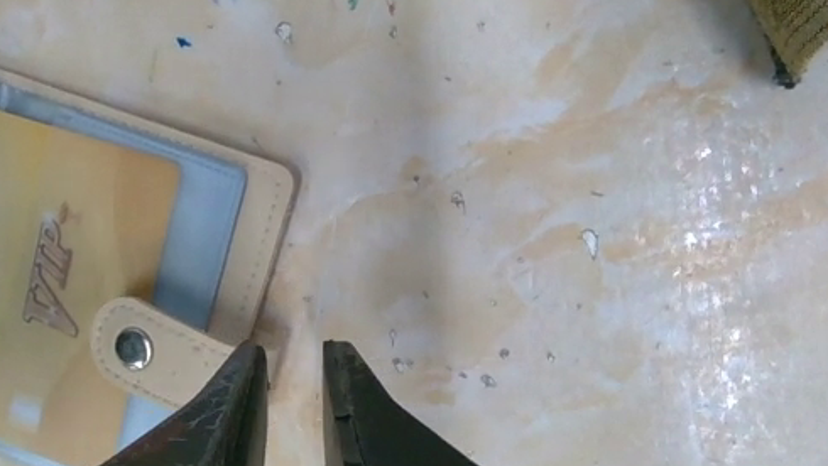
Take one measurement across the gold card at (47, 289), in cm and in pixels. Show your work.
Physical size ≈ 8.5 cm
Opposite edges: (11, 443), (84, 136)
Apparent size = sqrt((84 - 11)^2 + (443 - 136)^2) = 316 px
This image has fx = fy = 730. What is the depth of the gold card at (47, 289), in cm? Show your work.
Depth = focal length * physical size / apparent size = 730 * 8.5 / 316 = 19.6 cm
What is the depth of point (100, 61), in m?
0.18
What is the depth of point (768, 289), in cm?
15.4
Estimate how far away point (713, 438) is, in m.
0.16
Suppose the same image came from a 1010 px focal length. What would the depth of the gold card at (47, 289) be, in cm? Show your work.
Depth = focal length * physical size / apparent size = 1010 * 8.5 / 316 = 27.2 cm
